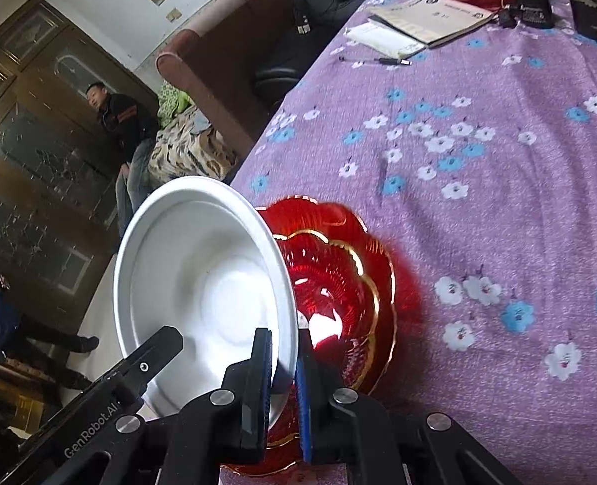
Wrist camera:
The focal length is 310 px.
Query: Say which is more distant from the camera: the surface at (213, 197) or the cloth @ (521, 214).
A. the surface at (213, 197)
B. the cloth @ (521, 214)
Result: B
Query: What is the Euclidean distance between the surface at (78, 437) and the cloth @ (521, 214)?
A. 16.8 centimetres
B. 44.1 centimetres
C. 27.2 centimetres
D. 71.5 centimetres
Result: C
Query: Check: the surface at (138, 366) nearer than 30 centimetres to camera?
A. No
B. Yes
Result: B
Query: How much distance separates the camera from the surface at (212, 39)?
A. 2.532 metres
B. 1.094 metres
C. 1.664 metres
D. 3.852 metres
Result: B
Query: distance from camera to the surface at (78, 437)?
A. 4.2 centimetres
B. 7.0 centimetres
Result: B
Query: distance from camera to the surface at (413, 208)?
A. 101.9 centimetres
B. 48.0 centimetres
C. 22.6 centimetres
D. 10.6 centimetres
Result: C
